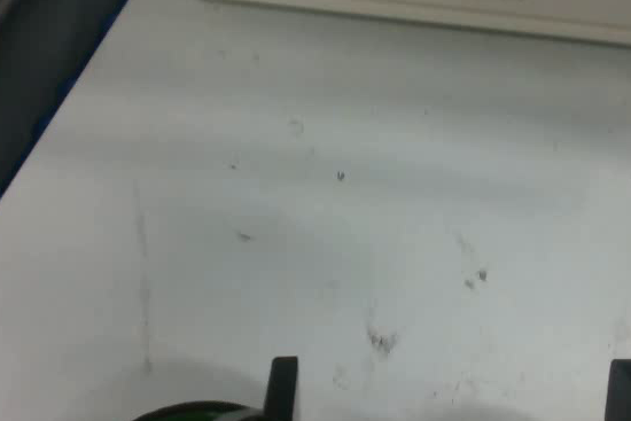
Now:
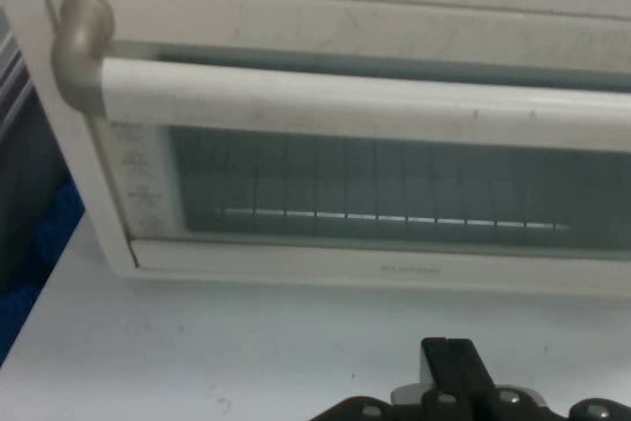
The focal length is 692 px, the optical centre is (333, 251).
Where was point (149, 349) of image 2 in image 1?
[224, 71]
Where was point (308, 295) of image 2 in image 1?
[383, 38]
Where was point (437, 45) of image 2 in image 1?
out of view
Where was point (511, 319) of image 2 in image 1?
[590, 76]
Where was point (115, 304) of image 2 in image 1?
[192, 29]
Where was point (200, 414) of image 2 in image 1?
[272, 131]
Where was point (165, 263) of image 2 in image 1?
out of view
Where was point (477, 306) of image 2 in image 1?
[556, 62]
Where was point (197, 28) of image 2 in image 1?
out of view
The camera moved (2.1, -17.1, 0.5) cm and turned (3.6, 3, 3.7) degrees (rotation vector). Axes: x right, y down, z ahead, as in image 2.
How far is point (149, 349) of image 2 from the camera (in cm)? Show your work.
Same point in image 1: (224, 71)
Lens distortion: small
Corrected for the turn = (224, 71) rotated by (-3.6, -3, -3.7) degrees = (178, 124)
Disparity in y = 124 - 349 = -225 px
Pixels from centre = 124 - 251 = -127 px
Depth = (focal length * move down - pixels from centre * move ahead) / disparity = (692 * (-17.1) - (-127) * 0.5) / (-225) = (-11833.2 - (-63.5)) / (-225) = -11769.7 / (-225) = 52.3 cm
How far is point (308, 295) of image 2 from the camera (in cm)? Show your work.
Same point in image 1: (383, 38)
Lens distortion: small
Corrected for the turn = (383, 38) rotated by (-3.6, -3, -3.7) degrees = (334, 84)
Disparity in y = 84 - 295 = -211 px
Pixels from centre = 84 - 251 = -167 px
Depth = (focal length * move down - pixels from centre * move ahead) / disparity = (692 * (-17.1) - (-167) * 0.5) / (-211) = (-11833.2 - (-83.5)) / (-211) = -11749.7 / (-211) = 55.7 cm
